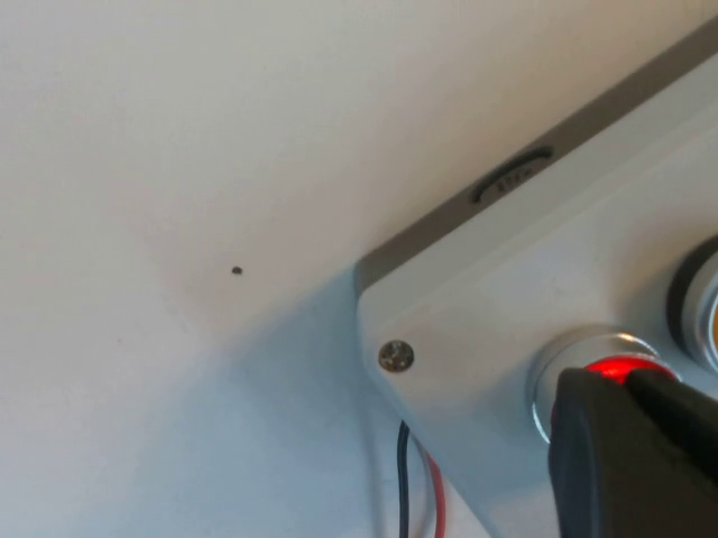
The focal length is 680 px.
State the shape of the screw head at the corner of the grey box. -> The screw head is round.
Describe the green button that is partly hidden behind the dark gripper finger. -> The button partly hidden behind the dark gripper finger is red, not green.
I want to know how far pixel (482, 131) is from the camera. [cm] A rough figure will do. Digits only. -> 19
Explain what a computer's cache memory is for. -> Cache memory keeps frequently used data close to the processor so it can be accessed quickly.
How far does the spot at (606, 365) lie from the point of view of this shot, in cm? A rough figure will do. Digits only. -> 12
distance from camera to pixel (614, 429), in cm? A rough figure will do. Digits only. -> 9
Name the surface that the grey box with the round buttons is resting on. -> A plain white surface.
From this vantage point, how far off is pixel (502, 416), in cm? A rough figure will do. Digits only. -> 13
